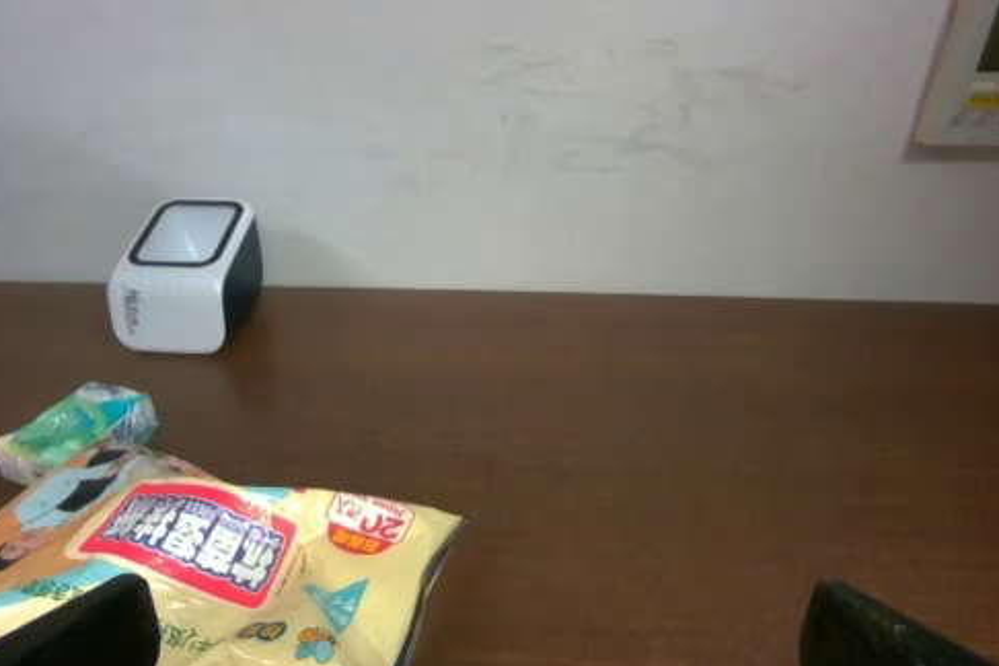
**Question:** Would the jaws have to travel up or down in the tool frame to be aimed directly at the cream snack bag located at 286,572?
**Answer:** Down.

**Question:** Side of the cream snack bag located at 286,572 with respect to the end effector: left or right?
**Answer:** Left.

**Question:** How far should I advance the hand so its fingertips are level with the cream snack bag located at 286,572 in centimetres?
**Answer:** 15.0 cm.

